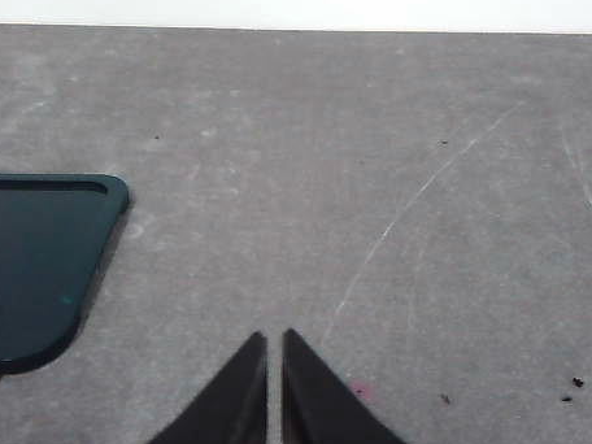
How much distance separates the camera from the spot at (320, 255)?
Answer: 33.5 centimetres
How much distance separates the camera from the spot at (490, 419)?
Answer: 24.7 centimetres
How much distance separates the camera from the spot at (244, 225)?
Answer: 35.5 centimetres
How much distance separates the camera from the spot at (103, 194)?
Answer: 37.3 centimetres
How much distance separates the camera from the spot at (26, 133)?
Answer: 44.5 centimetres
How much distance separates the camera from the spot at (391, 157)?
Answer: 43.3 centimetres
